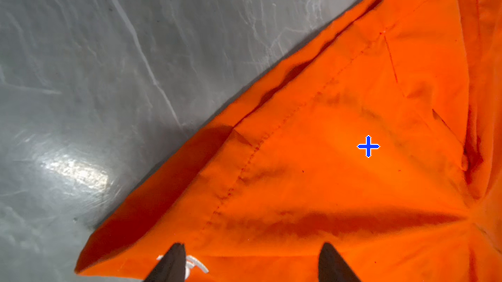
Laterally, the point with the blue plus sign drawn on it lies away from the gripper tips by 93 millimetres to the right.
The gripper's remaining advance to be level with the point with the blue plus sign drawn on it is 97 millimetres.
